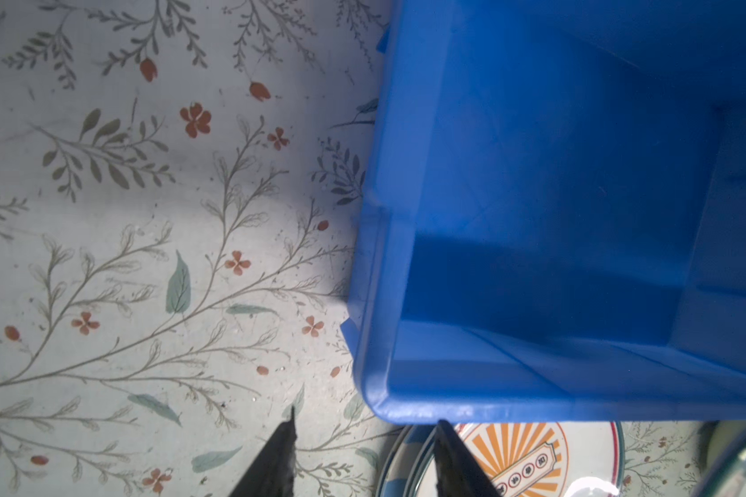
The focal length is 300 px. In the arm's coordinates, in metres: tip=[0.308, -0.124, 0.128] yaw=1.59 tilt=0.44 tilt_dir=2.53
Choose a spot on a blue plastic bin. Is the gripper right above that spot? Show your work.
Blue plastic bin: pixel (570, 269)
Going straight down, the gripper lands at: (313, 326)
Offset right in the picture ≈ 0.215 m
Offset up in the picture ≈ 0.030 m
Picture right, in the arm's axes = (cos(yaw), sin(yaw)) = (cos(1.59), sin(1.59)) = (-0.019, 1.000)
Picture up, in the arm's axes = (-sin(yaw), cos(yaw)) = (-1.000, -0.019)
Move = offset right × picture right + offset up × picture up = 0.215 × (-0.019, 1.000) + 0.030 × (-1.000, -0.019) = (-0.034, 0.214) m
Goal = tip + move = (0.308, -0.124) + (-0.034, 0.214) = (0.274, 0.090) m
Length of the move = √((-0.034)² + 0.214²) = 0.217 m
Lined up (within 0.02 m)? 0.217 ≥ 0.02, so no
